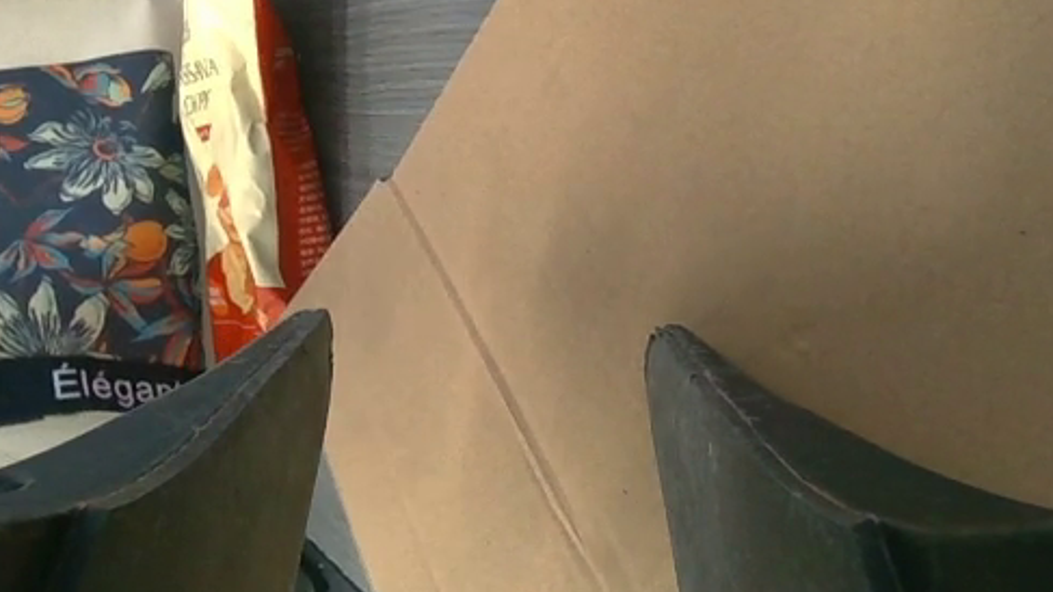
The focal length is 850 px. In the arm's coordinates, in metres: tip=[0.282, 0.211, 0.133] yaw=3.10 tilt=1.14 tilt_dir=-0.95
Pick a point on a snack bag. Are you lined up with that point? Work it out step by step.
Snack bag: pixel (247, 139)
Where the gripper would land, going straight down: (597, 322)
Offset right in the image: about -0.278 m
Offset up in the image: about 0.043 m
Image right, in the arm's axes = (cos(yaw), sin(yaw)) = (cos(3.10), sin(3.10)) = (-0.999, 0.042)
Image up, in the arm's axes = (-sin(yaw), cos(yaw)) = (-0.042, -0.999)
Move = offset right * image right + offset up * image up = -0.278 * (-0.999, 0.042) + 0.043 * (-0.042, -0.999) = (0.276, -0.055) m
New position = tip + move = (0.282, 0.211) + (0.276, -0.055) = (0.558, 0.156) m
Length of the move = sqrt(0.276^2 + (-0.055)^2) = 0.281 m
Lined up (within 0.02 m)? 0.281 >= 0.02, so no
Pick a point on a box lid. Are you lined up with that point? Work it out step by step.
Box lid: pixel (846, 85)
Where the gripper would land, going straight down: (597, 322)
Offset right in the image: about 0.043 m
Offset up in the image: about 0.043 m
Image right, in the arm's axes = (cos(yaw), sin(yaw)) = (cos(3.10), sin(3.10)) = (-0.999, 0.042)
Image up, in the arm's axes = (-sin(yaw), cos(yaw)) = (-0.042, -0.999)
Move = offset right * image right + offset up * image up = 0.043 * (-0.999, 0.042) + 0.043 * (-0.042, -0.999) = (-0.045, -0.041) m
New position = tip + move = (0.282, 0.211) + (-0.045, -0.041) = (0.237, 0.170) m
Length of the move = sqrt((-0.045)^2 + (-0.041)^2) = 0.061 m
Lined up (within 0.02 m)? 0.061 >= 0.02, so no
